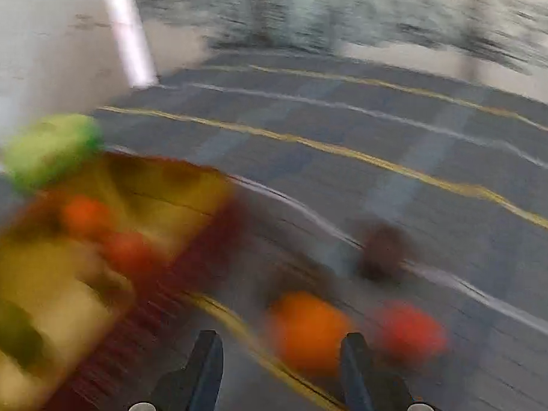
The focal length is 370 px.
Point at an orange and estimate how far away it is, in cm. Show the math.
Position in the image: (308, 330)
Edge pixels: (292, 368), (320, 299)
Apparent size = √((320 - 292)² + (368 - 299)²) = 74 px
True size ≈ 3.9 cm
Distance from the camera = focal length × true size / apparent size = 370 × 3.9 / 74 = 19.5 cm
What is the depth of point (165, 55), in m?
1.019
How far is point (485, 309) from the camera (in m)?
0.205
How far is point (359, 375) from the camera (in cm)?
9.2
